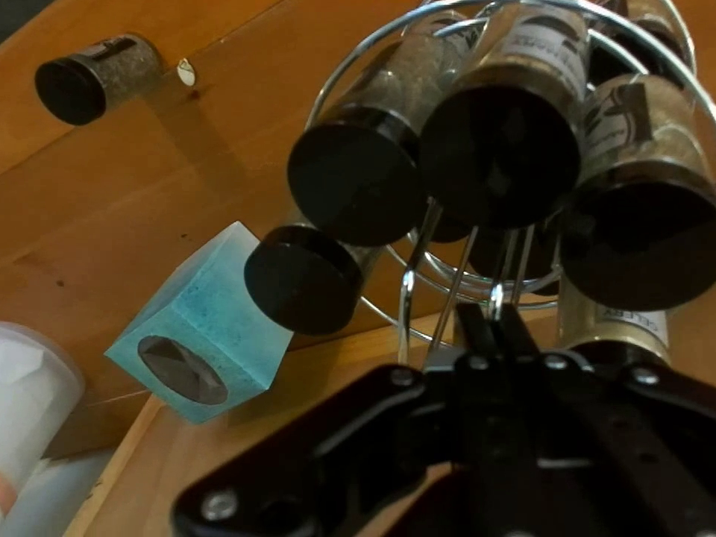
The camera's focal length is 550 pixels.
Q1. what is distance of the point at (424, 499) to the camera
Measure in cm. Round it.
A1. The camera is 9 centimeters from the point at (424, 499).

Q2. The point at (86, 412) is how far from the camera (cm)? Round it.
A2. Roughly 83 centimeters.

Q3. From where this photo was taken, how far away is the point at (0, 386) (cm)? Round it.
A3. 68 centimeters, roughly.

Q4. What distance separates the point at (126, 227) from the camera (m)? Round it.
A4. I'd estimate 0.58 meters.

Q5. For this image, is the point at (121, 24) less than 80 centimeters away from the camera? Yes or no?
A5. Yes

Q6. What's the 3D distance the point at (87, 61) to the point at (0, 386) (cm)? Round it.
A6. Looks like 47 centimeters.

